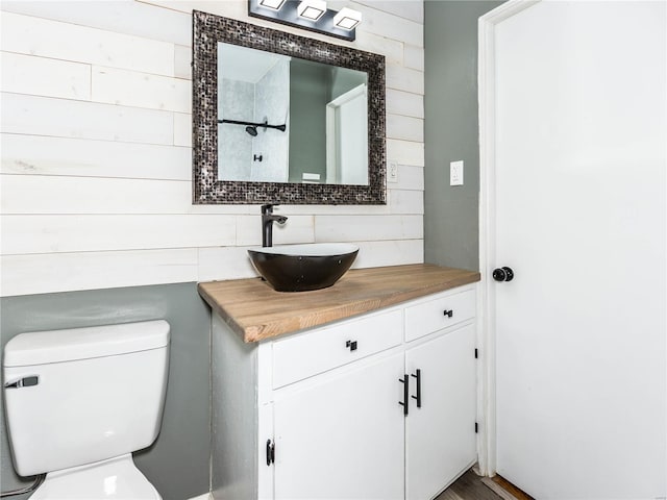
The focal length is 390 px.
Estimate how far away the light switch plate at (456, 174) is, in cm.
184.9
